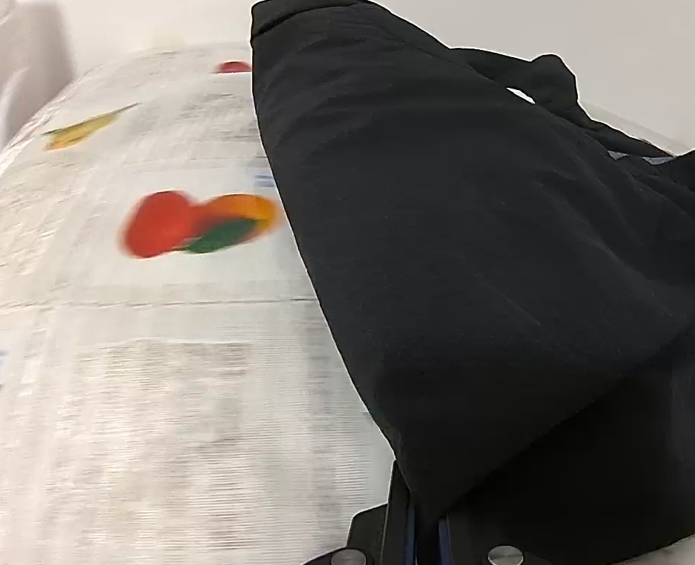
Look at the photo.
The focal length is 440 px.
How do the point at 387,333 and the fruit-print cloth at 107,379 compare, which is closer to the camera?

point at 387,333

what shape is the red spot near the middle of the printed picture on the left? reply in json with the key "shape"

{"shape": "round"}

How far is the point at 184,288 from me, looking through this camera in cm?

17.4

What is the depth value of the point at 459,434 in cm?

9.7

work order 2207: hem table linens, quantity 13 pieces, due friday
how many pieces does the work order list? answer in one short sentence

the work order lists 13 pieces.

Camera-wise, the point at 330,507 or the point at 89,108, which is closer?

point at 330,507

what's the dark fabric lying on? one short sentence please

it's lying on a pale cloth with a colourful print.

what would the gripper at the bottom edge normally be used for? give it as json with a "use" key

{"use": "grasping and holding objects"}

